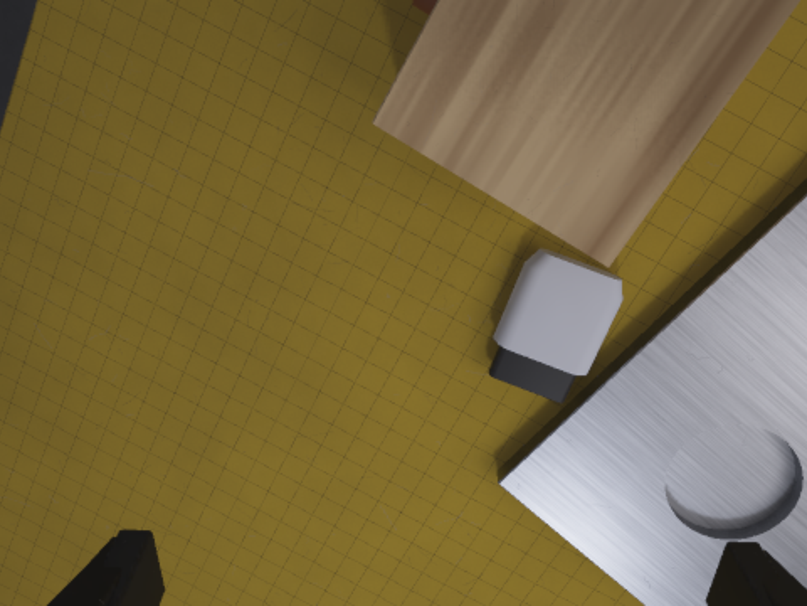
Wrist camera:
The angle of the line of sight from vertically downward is 17°.
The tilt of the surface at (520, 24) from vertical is 90°.
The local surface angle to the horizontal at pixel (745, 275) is 0°.
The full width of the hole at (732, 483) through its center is 4.4cm.
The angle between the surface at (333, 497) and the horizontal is 0°.
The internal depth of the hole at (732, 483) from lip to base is 0.6cm.
